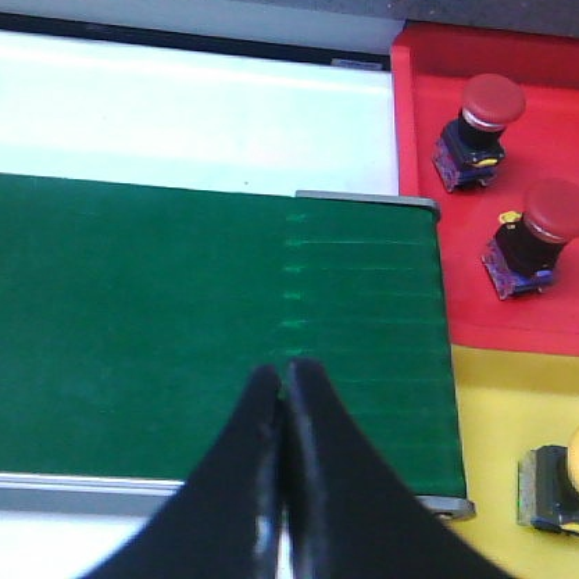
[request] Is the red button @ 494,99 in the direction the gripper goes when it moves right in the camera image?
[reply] yes
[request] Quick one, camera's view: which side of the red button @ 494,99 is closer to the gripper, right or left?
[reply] left
